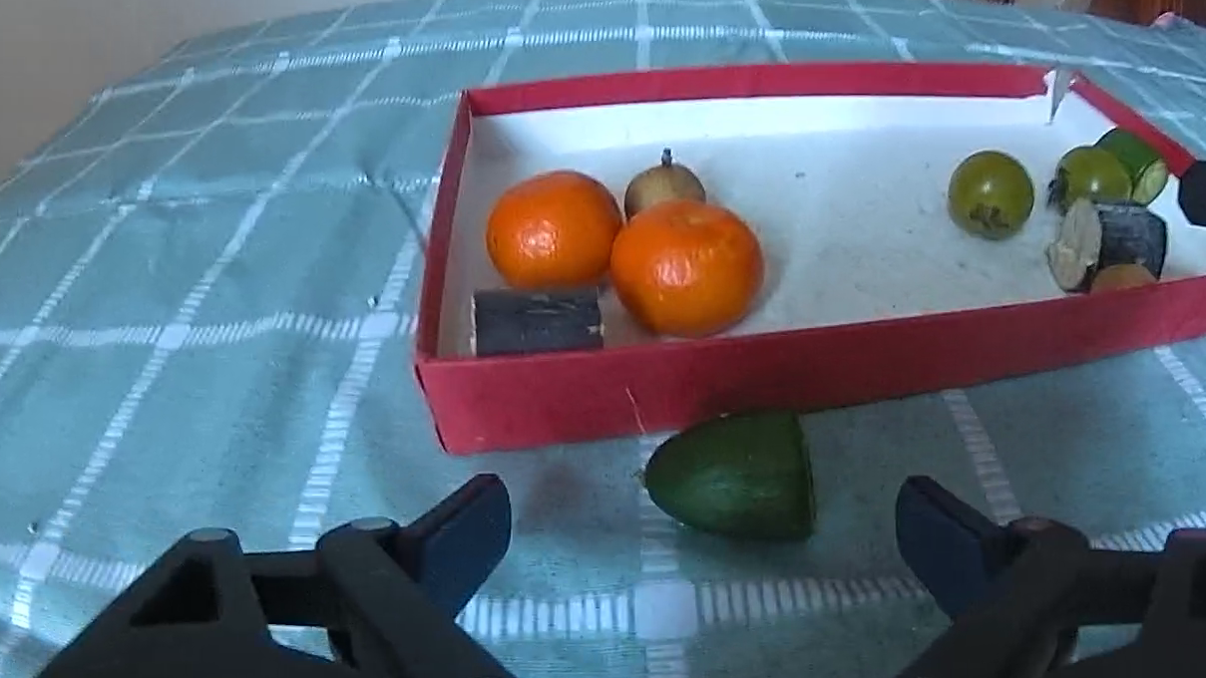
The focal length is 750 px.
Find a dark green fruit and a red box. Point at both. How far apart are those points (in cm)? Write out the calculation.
Dark green fruit: at (735, 477), depth: about 15.6 cm
Red box: at (874, 140), depth: about 34.4 cm
Gap in the image plane: about 13.7 cm
Depth gap = 34.4 - 15.6 = 18.8 cm
Distance = sqrt(gap in the image plane^2 + depth gap^2) = sqrt(13.7^2 + 18.8^2) = 23.3 cm
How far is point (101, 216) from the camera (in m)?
0.285
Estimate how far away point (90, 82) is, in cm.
64.8
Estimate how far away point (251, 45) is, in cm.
51.8
